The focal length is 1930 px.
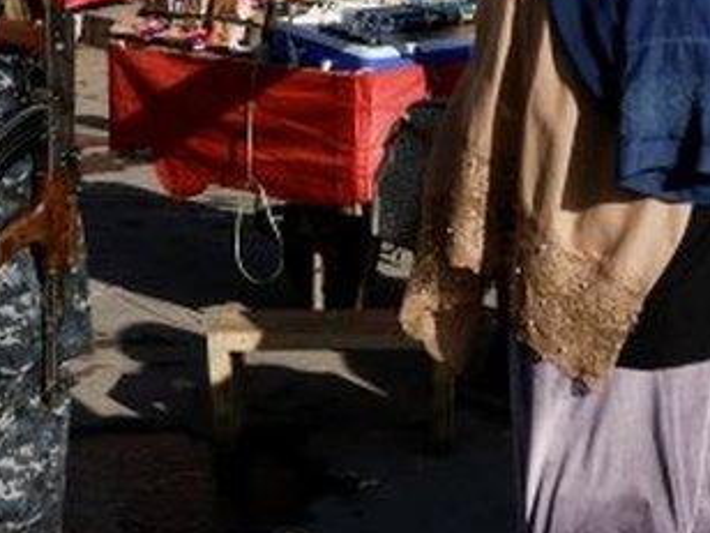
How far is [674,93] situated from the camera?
2.54m

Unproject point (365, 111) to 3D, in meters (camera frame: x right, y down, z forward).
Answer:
(0.03, -0.40, 5.00)

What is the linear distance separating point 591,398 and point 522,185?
34 cm

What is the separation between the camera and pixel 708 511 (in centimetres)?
290

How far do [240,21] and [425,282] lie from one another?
285 cm

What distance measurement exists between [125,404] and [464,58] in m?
1.31

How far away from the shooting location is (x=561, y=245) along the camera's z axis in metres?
2.71

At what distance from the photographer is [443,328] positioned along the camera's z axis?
2.99 m

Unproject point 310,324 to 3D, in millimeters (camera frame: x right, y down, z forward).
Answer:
(-110, 145, 4910)

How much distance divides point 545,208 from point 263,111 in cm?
260

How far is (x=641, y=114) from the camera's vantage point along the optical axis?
100 inches

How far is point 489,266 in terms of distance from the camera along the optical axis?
2897 mm

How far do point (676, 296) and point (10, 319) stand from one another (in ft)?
3.70

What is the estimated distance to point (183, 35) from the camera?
584 centimetres

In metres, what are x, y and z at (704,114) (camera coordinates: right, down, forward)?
(0.46, -0.20, 2.54)

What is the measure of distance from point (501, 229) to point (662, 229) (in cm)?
28

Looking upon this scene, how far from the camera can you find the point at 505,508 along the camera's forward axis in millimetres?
4432

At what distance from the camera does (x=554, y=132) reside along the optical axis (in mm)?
2684
